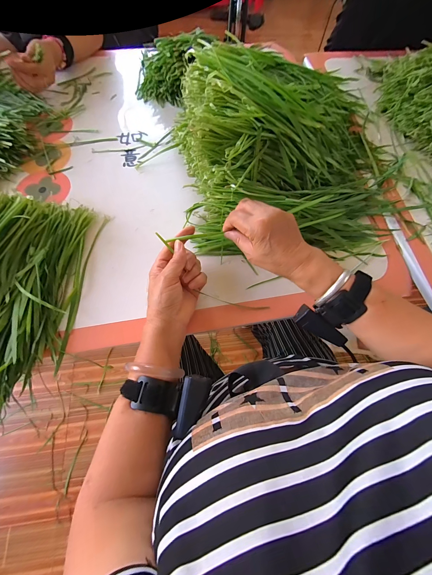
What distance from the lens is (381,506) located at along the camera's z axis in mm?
144

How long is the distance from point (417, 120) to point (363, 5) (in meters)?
0.434

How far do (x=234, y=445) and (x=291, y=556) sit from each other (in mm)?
69

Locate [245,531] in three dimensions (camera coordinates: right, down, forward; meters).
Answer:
(0.018, 0.145, 0.146)

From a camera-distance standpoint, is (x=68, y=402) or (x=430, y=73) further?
(x=68, y=402)

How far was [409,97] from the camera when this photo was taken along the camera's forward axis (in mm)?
534

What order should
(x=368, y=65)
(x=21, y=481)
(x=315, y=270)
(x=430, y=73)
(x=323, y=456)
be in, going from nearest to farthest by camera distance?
1. (x=323, y=456)
2. (x=315, y=270)
3. (x=430, y=73)
4. (x=368, y=65)
5. (x=21, y=481)

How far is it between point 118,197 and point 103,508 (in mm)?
448

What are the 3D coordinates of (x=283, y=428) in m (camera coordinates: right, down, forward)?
(0.055, 0.115, 0.201)

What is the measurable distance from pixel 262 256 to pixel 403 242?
1.000 ft

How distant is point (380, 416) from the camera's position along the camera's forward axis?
0.609 feet

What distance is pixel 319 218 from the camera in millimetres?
408

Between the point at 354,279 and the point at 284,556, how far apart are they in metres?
0.269

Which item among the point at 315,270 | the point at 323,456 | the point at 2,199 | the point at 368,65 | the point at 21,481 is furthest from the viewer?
the point at 21,481

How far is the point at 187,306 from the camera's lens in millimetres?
349

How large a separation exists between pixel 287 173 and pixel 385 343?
292 mm

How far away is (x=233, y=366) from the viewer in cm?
100.1

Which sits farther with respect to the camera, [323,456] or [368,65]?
[368,65]

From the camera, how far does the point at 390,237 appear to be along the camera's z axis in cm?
44.1

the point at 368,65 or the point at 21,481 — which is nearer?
the point at 368,65

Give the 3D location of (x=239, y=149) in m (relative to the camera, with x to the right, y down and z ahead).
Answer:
(0.033, -0.194, 0.343)

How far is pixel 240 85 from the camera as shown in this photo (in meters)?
0.376

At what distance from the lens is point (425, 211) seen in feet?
1.522
